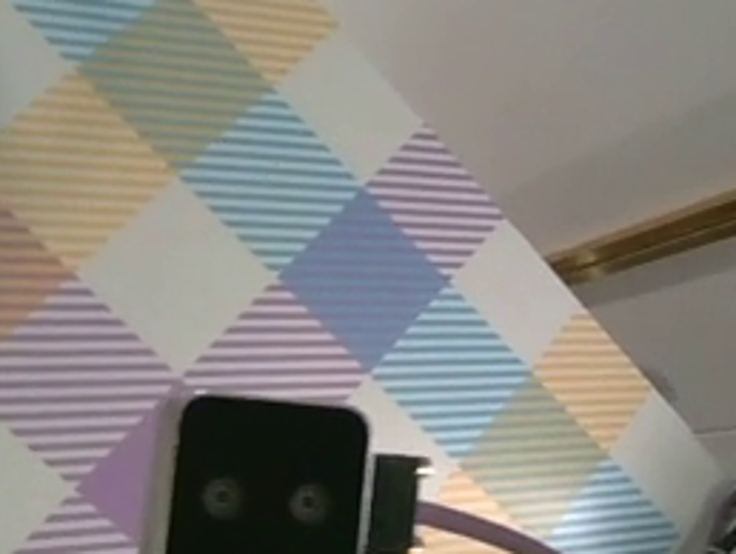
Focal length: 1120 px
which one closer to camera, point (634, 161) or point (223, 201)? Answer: Point (223, 201), it seems.
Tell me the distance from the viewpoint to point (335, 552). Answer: Estimated at 23.5 centimetres.
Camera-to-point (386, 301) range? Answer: Its depth is about 74.6 centimetres.
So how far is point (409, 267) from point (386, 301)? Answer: The distance is about 2.9 centimetres.
